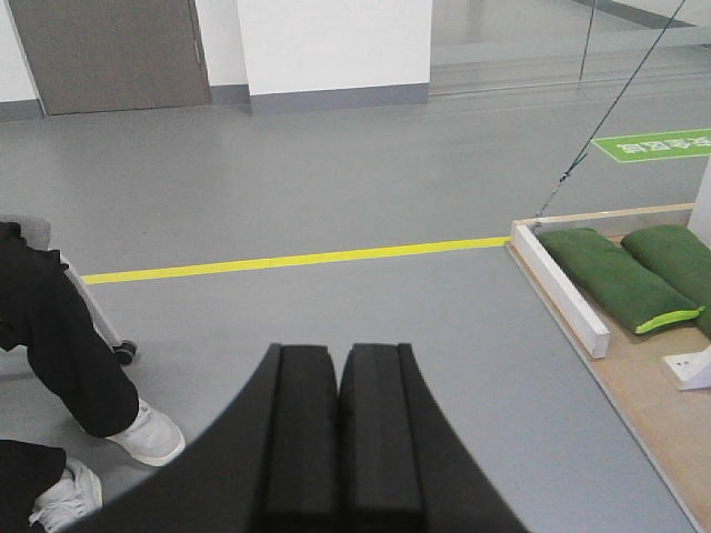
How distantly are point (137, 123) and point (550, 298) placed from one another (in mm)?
2347

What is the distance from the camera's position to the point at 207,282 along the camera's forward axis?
5.566 ft

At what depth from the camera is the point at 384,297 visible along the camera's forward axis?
1.585 metres

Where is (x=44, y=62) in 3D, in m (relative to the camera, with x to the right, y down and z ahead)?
(-1.598, -0.974, 2.986)

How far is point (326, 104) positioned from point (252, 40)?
49.3cm

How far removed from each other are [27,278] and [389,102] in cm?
240.3

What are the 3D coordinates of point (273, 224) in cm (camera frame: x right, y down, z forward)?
(-24.4, -6.5, 197.2)

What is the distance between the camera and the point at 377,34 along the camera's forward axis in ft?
9.194

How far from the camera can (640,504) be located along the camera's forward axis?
1.020 metres

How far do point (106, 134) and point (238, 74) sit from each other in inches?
30.57

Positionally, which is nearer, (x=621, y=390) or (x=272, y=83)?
(x=621, y=390)

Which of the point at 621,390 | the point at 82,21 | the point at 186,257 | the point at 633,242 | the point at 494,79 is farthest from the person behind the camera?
the point at 494,79

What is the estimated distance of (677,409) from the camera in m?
1.182

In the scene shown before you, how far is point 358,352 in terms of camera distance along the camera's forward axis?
126mm

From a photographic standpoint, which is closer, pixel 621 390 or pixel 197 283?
pixel 621 390

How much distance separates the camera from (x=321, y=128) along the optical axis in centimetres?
276.8

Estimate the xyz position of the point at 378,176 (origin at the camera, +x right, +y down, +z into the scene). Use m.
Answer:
(0.150, -0.277, 2.266)

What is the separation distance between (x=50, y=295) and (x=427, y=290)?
1016 millimetres

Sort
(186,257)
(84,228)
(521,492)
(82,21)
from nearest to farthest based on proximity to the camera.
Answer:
(521,492) → (186,257) → (84,228) → (82,21)

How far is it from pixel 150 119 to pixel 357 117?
3.728ft

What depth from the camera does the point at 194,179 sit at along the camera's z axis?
233.6cm

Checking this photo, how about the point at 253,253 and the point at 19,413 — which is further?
the point at 253,253

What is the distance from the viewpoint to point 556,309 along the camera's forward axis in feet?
4.885
